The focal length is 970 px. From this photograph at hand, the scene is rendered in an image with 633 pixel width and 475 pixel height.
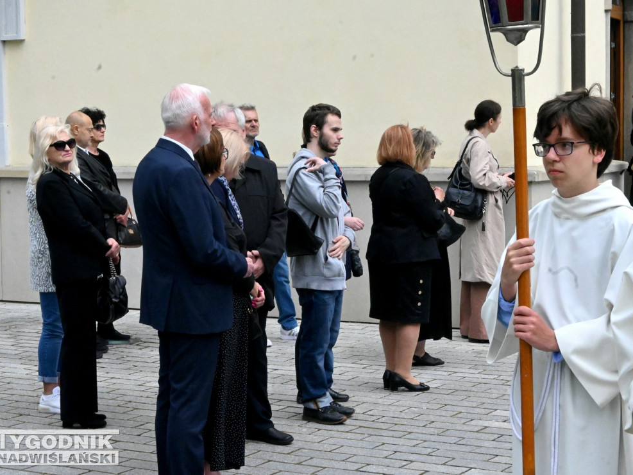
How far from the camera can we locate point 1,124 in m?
11.2

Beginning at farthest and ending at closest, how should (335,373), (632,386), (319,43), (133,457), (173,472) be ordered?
(319,43)
(335,373)
(133,457)
(173,472)
(632,386)

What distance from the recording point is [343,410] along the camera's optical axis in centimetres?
607

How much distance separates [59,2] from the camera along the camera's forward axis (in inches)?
430

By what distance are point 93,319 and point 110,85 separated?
17.6 feet

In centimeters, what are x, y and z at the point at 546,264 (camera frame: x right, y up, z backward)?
(72, -8, -304)

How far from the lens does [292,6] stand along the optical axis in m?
9.76

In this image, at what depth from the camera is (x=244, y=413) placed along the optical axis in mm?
4702

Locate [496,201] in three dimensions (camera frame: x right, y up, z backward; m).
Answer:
(1.58, 0.31, -8.45)

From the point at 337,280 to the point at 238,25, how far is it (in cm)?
476

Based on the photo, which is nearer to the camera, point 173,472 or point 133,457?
point 173,472

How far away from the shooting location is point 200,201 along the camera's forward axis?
13.6ft

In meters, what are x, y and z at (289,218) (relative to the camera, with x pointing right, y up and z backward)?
(-0.17, 0.12, -5.91)

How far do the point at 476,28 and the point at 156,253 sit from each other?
558cm

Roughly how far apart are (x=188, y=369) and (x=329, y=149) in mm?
2355

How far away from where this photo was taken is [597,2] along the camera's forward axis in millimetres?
10931

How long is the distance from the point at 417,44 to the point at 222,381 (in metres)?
5.52

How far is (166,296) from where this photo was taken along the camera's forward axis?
4.18m

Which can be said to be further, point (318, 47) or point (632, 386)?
point (318, 47)

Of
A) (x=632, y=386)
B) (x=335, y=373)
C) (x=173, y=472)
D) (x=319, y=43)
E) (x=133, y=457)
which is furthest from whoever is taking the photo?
(x=319, y=43)

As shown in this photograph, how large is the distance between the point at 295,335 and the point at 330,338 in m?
2.48

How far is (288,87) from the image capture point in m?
9.81

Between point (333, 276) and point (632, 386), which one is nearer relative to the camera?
point (632, 386)
